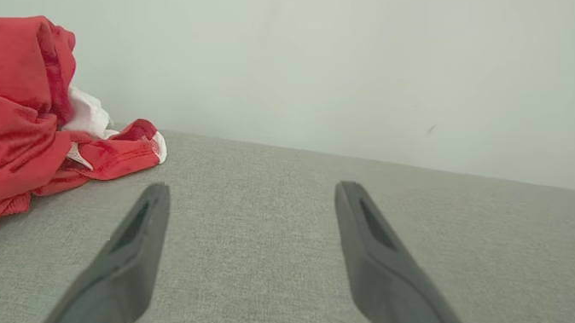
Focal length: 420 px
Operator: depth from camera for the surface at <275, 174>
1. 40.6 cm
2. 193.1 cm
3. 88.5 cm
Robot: 1
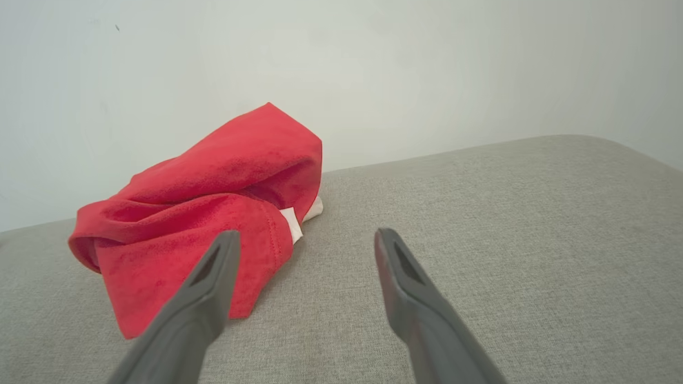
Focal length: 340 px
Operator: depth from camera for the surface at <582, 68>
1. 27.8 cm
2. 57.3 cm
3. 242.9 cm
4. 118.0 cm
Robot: 2
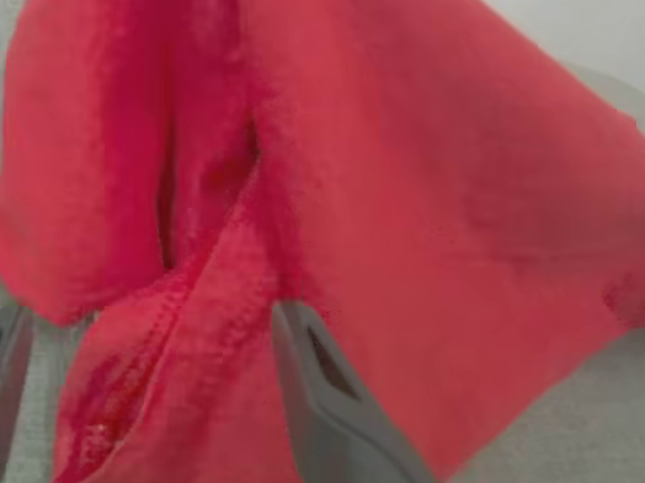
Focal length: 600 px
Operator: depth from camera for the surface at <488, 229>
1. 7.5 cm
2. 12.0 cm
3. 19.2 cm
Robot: 3
